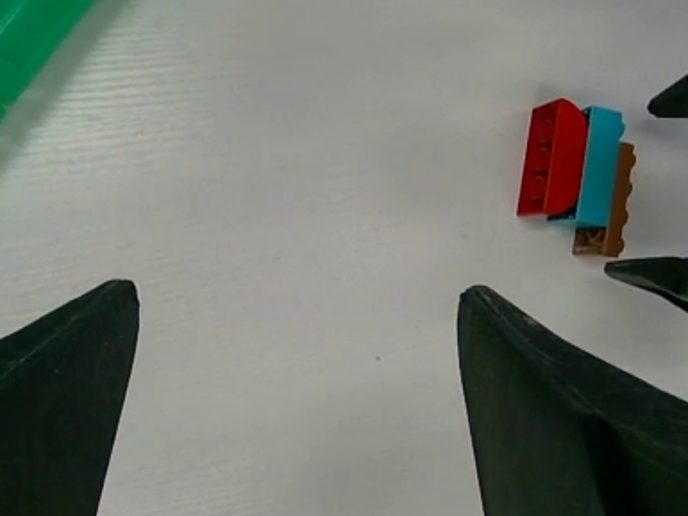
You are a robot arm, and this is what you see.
If I'm looking through this camera, how far away is pixel (x=474, y=18)?

About 15.4 in

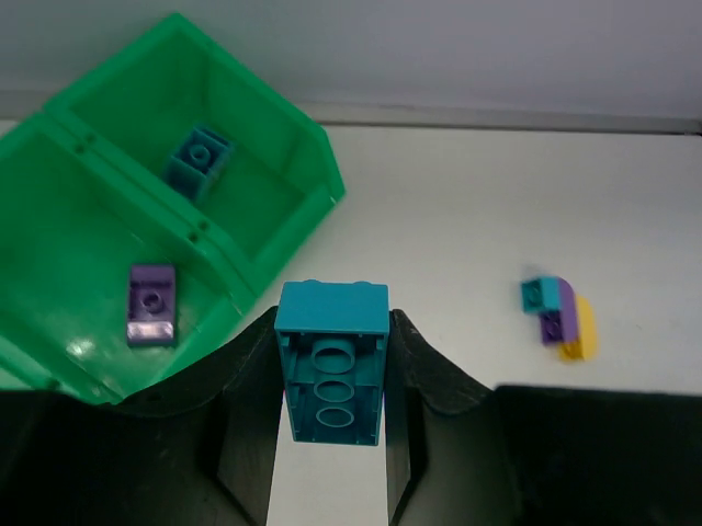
If I'm looking through this camera, how far away is pixel (x=294, y=487)?

About 12.7 in

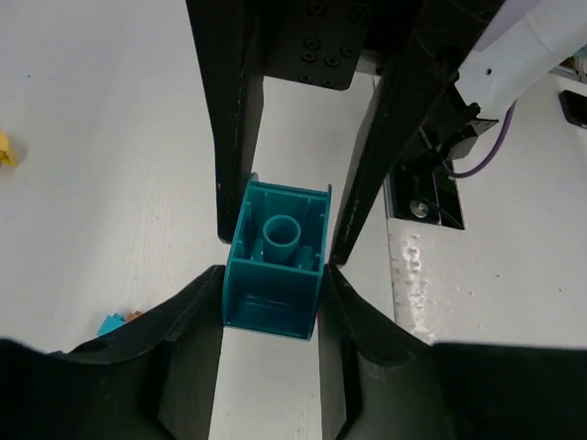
If I'm looking through this camera, how far away is pixel (x=446, y=333)?

About 19.0 in

